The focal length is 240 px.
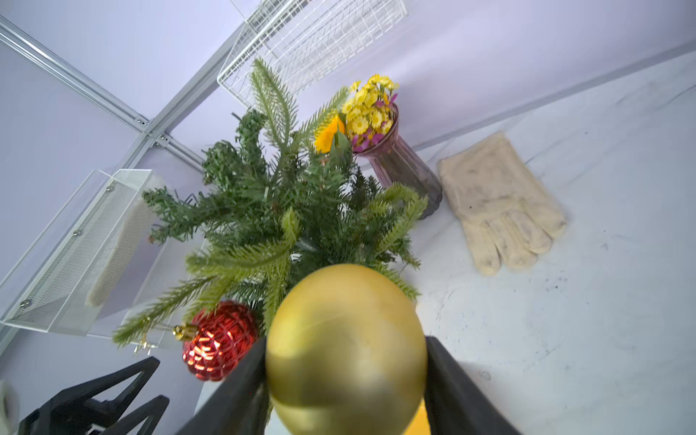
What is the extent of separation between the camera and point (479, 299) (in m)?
0.375

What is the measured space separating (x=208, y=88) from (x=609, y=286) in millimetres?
772

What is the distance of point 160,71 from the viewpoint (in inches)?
21.91

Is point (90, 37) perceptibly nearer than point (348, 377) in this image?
No

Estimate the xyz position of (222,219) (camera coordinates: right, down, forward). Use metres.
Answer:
(-0.098, 0.005, 0.199)

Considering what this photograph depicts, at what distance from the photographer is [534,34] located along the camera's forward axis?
41.0cm

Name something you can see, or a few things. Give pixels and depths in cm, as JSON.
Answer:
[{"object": "matte gold ornament", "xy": [346, 349], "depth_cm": 7.4}, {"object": "cream glove", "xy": [496, 204], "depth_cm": 41.7}, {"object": "red lattice ornament", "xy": [220, 341], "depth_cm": 17.4}]

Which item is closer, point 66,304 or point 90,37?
point 66,304

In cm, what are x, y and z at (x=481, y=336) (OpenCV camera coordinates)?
(19.9, 16.6, 35.2)

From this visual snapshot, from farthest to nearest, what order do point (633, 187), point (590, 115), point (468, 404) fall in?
point (590, 115) → point (633, 187) → point (468, 404)

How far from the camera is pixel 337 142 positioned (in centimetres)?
33.1

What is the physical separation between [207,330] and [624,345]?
428mm

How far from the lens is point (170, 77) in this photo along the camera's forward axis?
0.565 meters

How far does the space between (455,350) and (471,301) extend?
7.3cm

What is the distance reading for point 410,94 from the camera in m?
0.526

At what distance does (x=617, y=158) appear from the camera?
35.6 cm

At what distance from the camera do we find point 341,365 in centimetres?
7.3

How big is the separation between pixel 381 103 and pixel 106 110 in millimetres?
738
